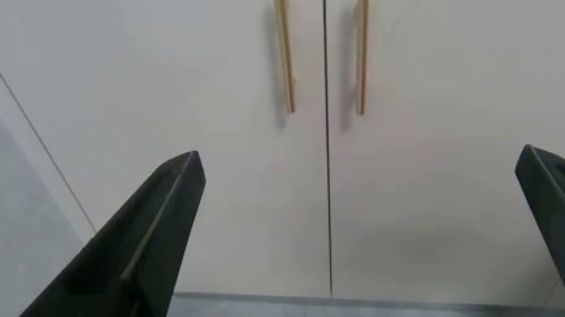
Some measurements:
The depth at the spot at 40,142 is 636 millimeters.
The depth of the closed cabinet doors near 437,138 is 529 millimeters.
The estimated distance from the spot at 40,142 to the closed cabinet doors near 437,138 is 546 millimeters.
The spot at 96,190 appears at a camera distance of 690 millimeters.
The spot at 322,126 appears at a camera distance of 543 millimeters.
